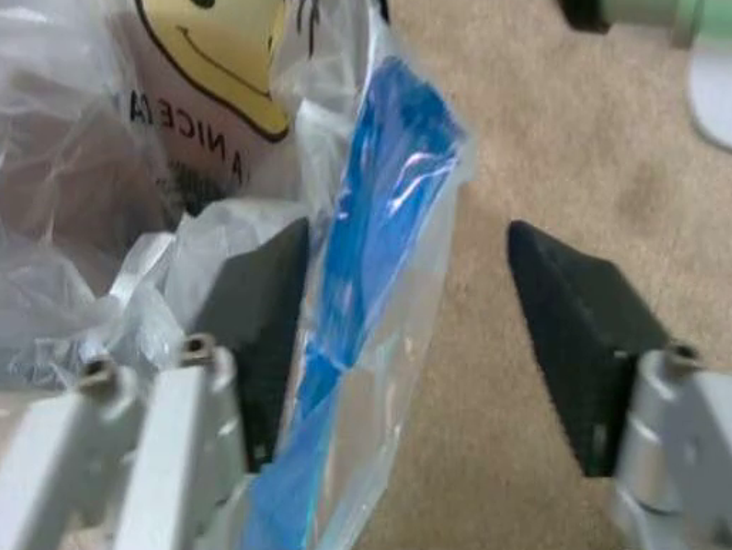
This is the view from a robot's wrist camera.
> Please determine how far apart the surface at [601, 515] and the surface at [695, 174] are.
Approx. 413 millimeters.
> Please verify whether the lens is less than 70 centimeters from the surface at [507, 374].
Yes.
